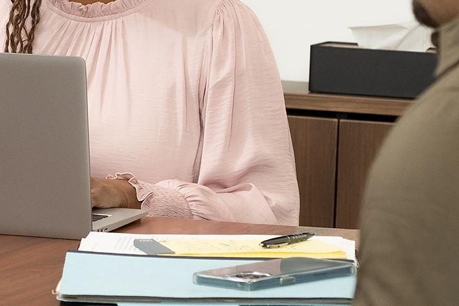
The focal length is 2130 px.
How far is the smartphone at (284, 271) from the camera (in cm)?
248.1
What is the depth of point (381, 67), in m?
4.083
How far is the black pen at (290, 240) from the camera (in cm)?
265.9
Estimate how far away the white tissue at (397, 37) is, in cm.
412.9
